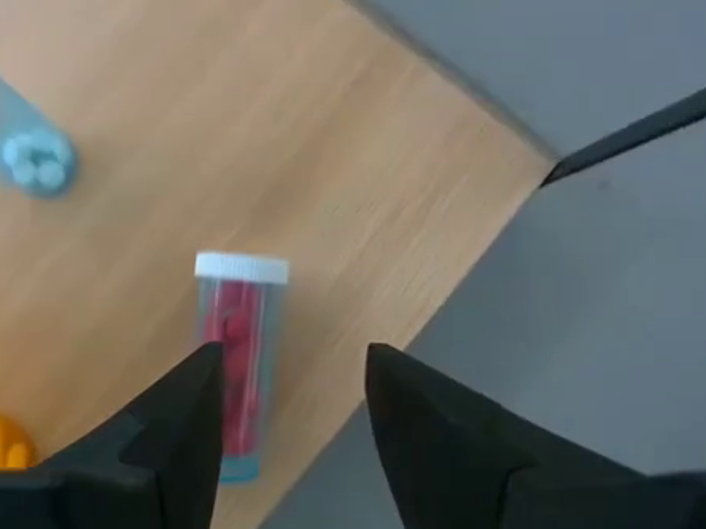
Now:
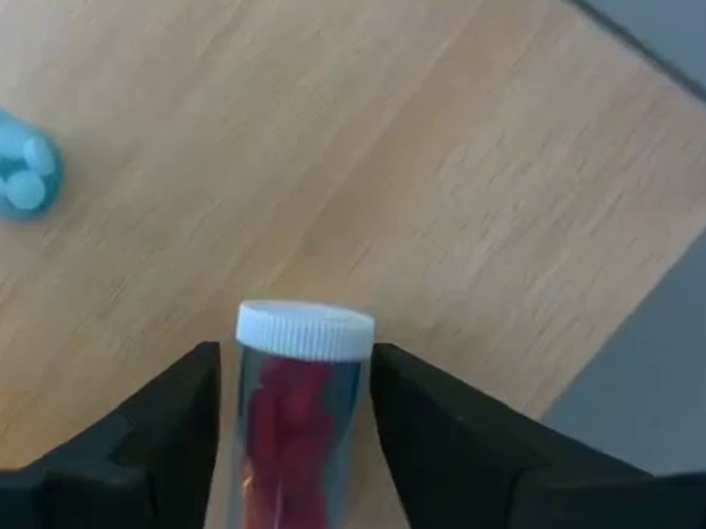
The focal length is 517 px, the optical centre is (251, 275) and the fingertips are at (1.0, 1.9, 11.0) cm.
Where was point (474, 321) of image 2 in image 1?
[367, 274]
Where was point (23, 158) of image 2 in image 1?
[51, 151]
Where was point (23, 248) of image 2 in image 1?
[47, 216]
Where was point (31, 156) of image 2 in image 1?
[57, 150]
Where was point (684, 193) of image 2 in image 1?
[501, 187]
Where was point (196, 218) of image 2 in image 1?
[173, 197]
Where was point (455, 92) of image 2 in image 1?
[355, 115]
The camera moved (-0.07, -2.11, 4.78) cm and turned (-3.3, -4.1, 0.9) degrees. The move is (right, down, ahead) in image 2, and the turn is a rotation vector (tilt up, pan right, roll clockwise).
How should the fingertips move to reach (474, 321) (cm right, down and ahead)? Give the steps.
In image 1: (367, 274)
Lens distortion: small
Corrected for the turn = (367, 274) rotated by (3.3, 4.1, -0.9) degrees = (407, 242)
Shift in y = 242 - 321 = -79 px
Pixels from centre = 242 - 275 = -33 px
Depth = (focal length × move down - pixels from centre × move ahead) / shift = (517 × (-2.11) - (-33) × 4.78) / (-79) = (-1090.87 - (-157.74)) / (-79) = -933.13 / (-79) = 11.8 cm
Right of the camera = (x - centre x) × depth / focal length = (474 - 251) × 11.8 / 517 = 5.1 cm
Down from the camera = (y - centre y) × depth / focal length = (321 - 275) × 11.8 / 517 = 1.0 cm
From the fingertips = (right, down, depth) - fingertips = (5.1, 1.0, 11.8) - (1.0, 1.9, 11.0) = (4.1, -0.9, 0.8) cm
Between the fingers? maybe
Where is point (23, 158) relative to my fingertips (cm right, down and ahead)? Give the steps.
In image 1: (51, 151)
Lens distortion: small
Corrected for the turn = (51, 151) rotated by (3.3, 4.1, -0.9) degrees = (88, 125)
Shift in x = 88 - 23 = 65 px
Pixels from centre = 88 - 251 = -163 px
Depth = (focal length × move right - pixels from centre × move ahead) / shift = (517 × (-0.07) - (-163) × 4.78) / 65 = (-36.19 - (-779.14)) / 65 = 742.95 / 65 = 11.4 cm
Right of the camera = (x - centre x) × depth / focal length = (23 - 251) × 11.4 / 517 = -5.0 cm
Down from the camera = (y - centre y) × depth / focal length = (158 - 275) × 11.4 / 517 = -2.6 cm
From the fingertips = (right, down, depth) - fingertips = (-5.0, -2.6, 11.4) - (1.0, 1.9, 11.0) = (-6.0, -4.5, 0.4) cm
Between the fingers? no
